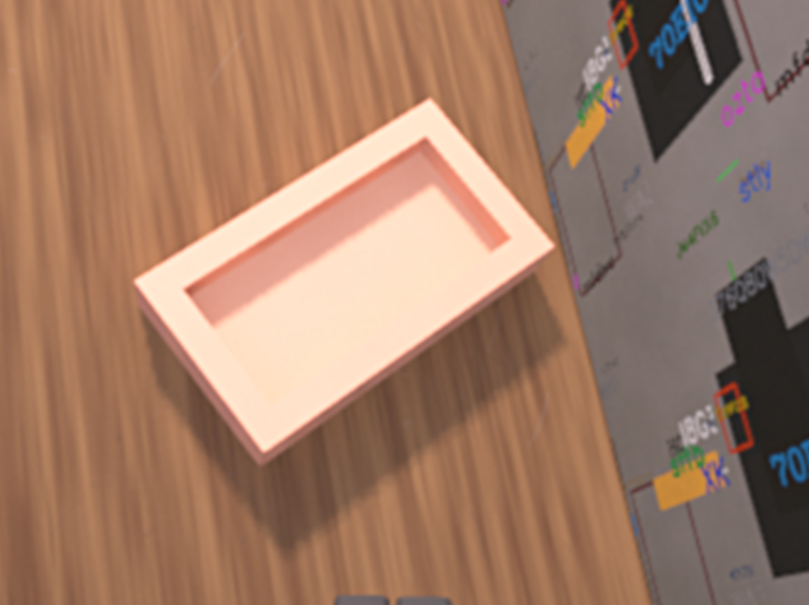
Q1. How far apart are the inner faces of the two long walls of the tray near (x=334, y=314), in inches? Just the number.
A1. 1.4

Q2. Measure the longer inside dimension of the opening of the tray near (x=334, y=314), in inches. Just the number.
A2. 3.1

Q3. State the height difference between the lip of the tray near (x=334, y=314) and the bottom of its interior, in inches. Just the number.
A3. 0.3

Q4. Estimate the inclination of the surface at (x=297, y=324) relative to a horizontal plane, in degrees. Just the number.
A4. 0

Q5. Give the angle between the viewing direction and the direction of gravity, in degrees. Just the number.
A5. 25

